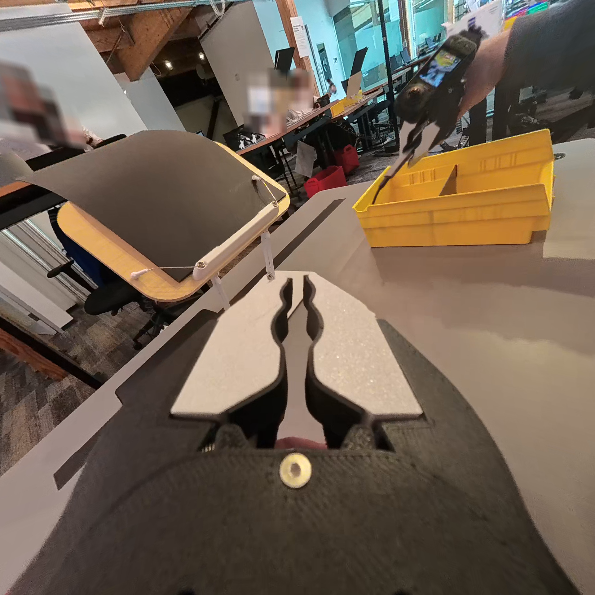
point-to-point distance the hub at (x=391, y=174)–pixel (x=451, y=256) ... 204mm
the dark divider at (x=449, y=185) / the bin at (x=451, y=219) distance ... 157mm
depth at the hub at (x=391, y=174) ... 499mm
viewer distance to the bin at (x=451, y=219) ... 420mm
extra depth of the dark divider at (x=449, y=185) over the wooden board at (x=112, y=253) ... 165mm
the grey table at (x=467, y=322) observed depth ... 332mm
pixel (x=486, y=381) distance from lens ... 271mm
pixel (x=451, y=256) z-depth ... 437mm
